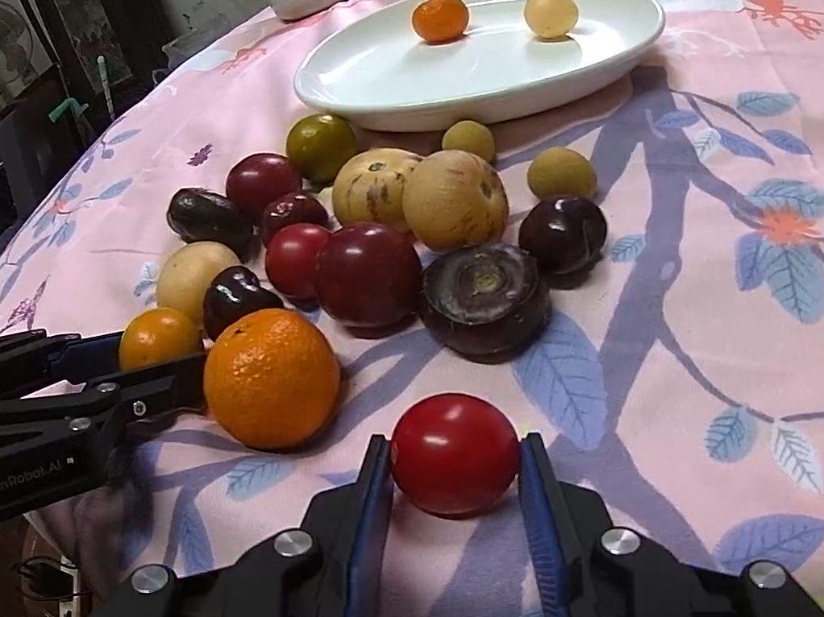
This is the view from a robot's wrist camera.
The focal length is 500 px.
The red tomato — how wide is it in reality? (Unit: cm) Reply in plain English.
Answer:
2.9 centimetres
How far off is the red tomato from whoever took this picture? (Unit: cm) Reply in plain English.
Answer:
Somewhere near 10.4 centimetres.
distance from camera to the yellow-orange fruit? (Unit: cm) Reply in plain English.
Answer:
Close to 16.8 centimetres.
